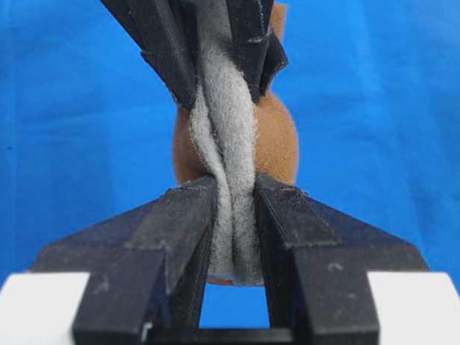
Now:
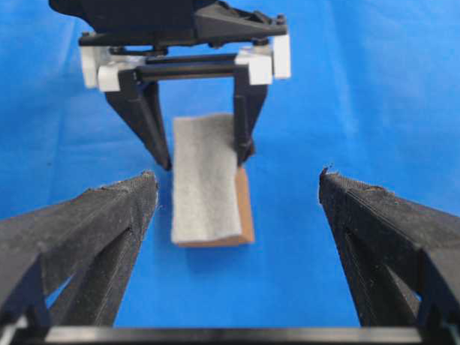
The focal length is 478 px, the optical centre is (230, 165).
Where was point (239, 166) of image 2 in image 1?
moved
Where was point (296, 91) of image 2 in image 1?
[301, 38]
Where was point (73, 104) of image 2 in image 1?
[27, 68]
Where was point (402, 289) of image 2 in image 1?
on the gripper
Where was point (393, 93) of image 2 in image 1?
[425, 36]
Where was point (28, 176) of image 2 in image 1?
out of view
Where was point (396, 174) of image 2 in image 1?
[430, 147]
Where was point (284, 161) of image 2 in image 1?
hidden
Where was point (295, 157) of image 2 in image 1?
[304, 128]
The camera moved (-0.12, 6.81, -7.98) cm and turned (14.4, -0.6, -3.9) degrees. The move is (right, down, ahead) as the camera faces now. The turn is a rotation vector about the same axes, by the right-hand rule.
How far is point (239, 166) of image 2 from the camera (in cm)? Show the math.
Match in image 1: it moved, so can't triangulate
Estimated depth: about 34.7 cm
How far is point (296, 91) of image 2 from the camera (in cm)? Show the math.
Match in image 1: (301, 38)
Lens distortion: small
With the camera's turn undone = (301, 38) rotated by (-14.4, 0.6, 3.9) degrees = (308, 166)
Disparity in y = 166 - 91 = 75 px
Pixels from centre = 166 - 165 = 1 px
Depth = (focal length * move down - pixels from centre * move ahead) / disparity = (478 * 6.81 - 1 * (-7.98)) / 75 = (3255.18 - (-7.98)) / 75 = 3263.16 / 75 = 43.5 cm
